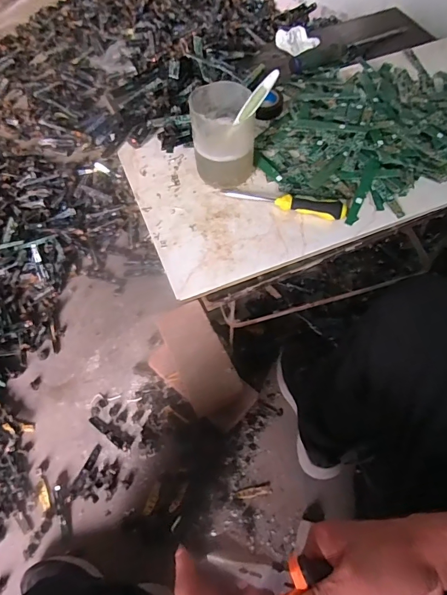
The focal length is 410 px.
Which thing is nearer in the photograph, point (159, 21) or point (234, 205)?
point (234, 205)

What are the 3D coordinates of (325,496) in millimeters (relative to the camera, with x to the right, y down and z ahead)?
(184, 360, 737)

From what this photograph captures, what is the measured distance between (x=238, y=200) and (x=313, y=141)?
0.427 ft

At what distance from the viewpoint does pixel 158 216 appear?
19.76 inches

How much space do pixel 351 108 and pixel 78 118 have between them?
2.912 feet

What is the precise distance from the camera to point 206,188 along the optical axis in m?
0.523

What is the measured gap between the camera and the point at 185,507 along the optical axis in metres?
0.742

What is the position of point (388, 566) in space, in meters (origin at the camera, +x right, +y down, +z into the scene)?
(0.111, 0.182, 0.275)

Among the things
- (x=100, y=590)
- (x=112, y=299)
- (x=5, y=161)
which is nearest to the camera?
(x=100, y=590)

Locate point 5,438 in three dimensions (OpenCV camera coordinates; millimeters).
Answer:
(-413, 269, 774)

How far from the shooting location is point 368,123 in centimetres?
51.8

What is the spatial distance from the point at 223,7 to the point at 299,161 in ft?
3.378

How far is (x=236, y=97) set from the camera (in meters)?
0.477

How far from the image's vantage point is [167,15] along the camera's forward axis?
129.8 centimetres

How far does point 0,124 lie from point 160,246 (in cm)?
95.2

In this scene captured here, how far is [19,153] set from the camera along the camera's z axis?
1.090 meters

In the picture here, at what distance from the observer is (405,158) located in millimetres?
512

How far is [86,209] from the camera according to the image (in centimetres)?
101.0

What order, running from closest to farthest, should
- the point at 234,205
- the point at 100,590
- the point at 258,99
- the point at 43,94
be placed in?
the point at 258,99 < the point at 234,205 < the point at 100,590 < the point at 43,94

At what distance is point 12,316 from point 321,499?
726mm

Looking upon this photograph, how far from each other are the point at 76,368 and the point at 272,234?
1.870 feet

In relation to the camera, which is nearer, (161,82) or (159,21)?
(161,82)

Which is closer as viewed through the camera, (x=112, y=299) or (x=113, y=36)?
(x=112, y=299)
